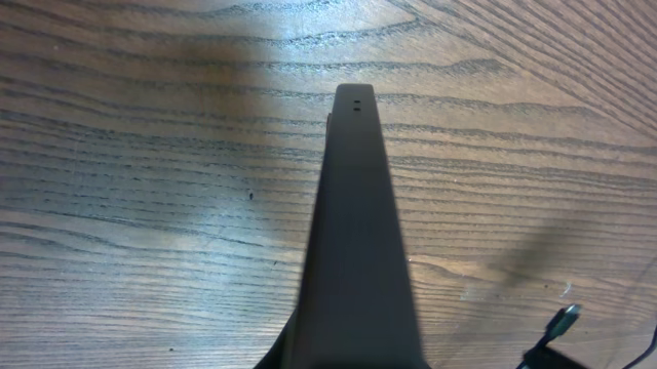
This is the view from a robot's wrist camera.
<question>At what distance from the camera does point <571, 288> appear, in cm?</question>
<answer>Around 30.2 centimeters.</answer>
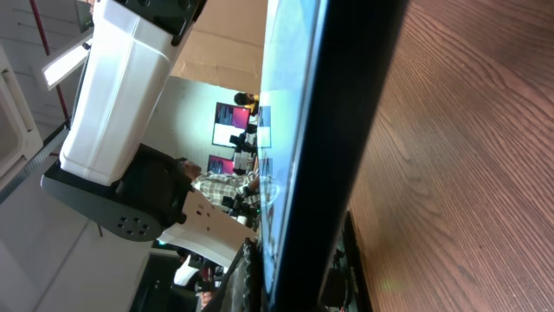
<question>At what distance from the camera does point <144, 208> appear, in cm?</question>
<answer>Around 29.4 centimeters.</answer>
